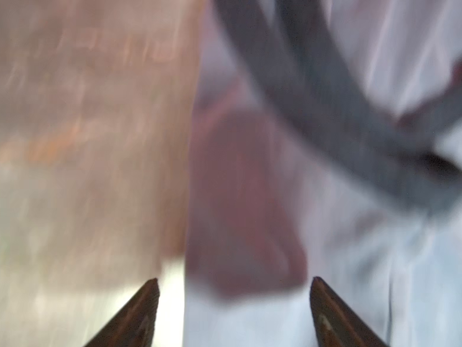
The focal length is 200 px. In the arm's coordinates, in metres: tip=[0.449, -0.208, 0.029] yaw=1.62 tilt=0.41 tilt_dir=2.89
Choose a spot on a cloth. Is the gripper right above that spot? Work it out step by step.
Cloth: at (426, 277)
Going straight down, the gripper lands at: (231, 272)
Gap right in the image: about 0.107 m
Gap up in the image: about -0.004 m
Image right, in the arm's axes = (cos(yaw), sin(yaw)) = (cos(1.62), sin(1.62)) = (-0.049, 0.999)
Image up, in the arm's axes = (-sin(yaw), cos(yaw)) = (-0.999, -0.049)
Move = gap right * image right + gap up * image up = 0.107 * (-0.049, 0.999) + (-0.004) * (-0.999, -0.049) = (-0.001, 0.107) m
Goal = tip + move = (0.449, -0.208) + (-0.001, 0.107) = (0.448, -0.101) m
Length of the move = sqrt((-0.001)^2 + 0.107^2) = 0.107 m
Lined up (within 0.02 m)? 0.107 >= 0.02, so no
